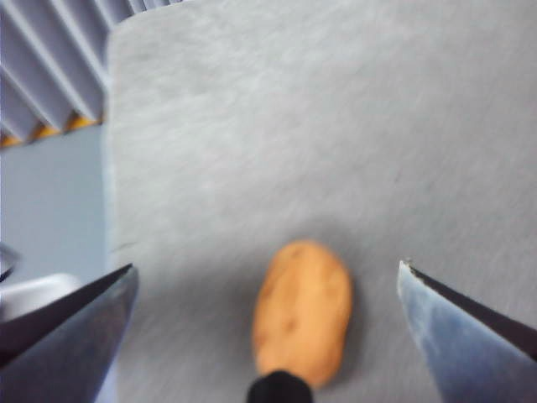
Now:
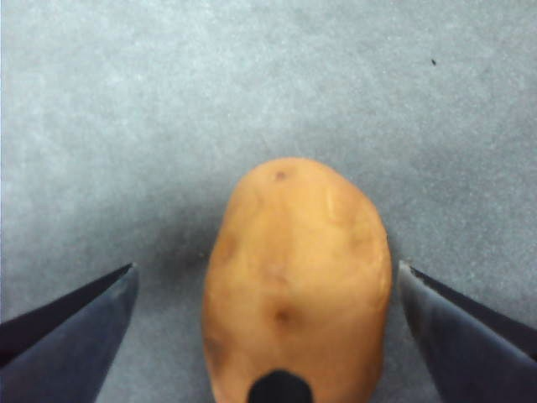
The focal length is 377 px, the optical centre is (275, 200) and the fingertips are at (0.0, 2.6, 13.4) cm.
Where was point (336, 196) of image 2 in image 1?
[322, 266]
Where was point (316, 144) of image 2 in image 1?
[321, 231]
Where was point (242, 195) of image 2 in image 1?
[275, 264]
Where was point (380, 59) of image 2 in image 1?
[363, 177]
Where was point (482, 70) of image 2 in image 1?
[427, 185]
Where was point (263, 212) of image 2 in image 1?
[284, 274]
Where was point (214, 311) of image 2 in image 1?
[258, 323]
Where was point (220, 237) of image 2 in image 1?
[262, 286]
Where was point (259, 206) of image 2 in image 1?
[283, 271]
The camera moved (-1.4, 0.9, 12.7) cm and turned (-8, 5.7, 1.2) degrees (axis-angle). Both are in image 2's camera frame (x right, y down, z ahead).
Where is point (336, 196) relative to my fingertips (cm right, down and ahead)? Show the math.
In image 1: (322, 266)
Lens distortion: small
Without the rotation = (322, 266) rotated by (8, -5.7, -1.2) degrees = (285, 212)
Shift in x = 285 − 336 = -51 px
Pixels from centre = 285 − 275 = 10 px
Depth = (focal length × move right − pixels from centre × move ahead) / shift = (377 × (-1.4) − 10 × 12.7) / (-51) = (-527.8 − 127) / (-51) = -654.8 / (-51) = 12.8 cm
Right of the camera = (x − centre x) × depth / focal length = (336 − 275) × 12.8 / 377 = 2.1 cm
Down from the camera = (y − centre y) × depth / focal length = (196 − 200) × 12.8 / 377 = -0.1 cm
From the fingertips = (right, down, depth) − fingertips = (2.1, -0.1, 12.8) − (0.0, 2.6, 13.4) = (2.1, -2.7, -0.6) cm
Is that point where the fingertips would close? no
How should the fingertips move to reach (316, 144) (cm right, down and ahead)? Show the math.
In image 1: (321, 231)
Lens distortion: small
Without the rotation = (321, 231) rotated by (8, -5.7, -1.2) degrees = (283, 178)
Shift in y = 178 − 144 = 34 px
Pixels from centre = 178 − 200 = -22 px
Depth = (focal length × move down − pixels from centre × move ahead) / shift = (377 × 0.9 − (-22) × 12.7) / 34 = (339.3 − (-279.4)) / 34 = 618.7 / 34 = 18.2 cm
Right of the camera = (x − centre x) × depth / focal length = (316 − 275) × 18.2 / 377 = 2.0 cm
Down from the camera = (y − centre y) × depth / focal length = (144 − 200) × 18.2 / 377 = -2.7 cm
From the fingertips = (right, down, depth) − fingertips = (2.0, -2.7, 18.2) − (0.0, 2.6, 13.4) = (2.0, -5.3, 4.8) cm
Is that point where the fingertips would close? no
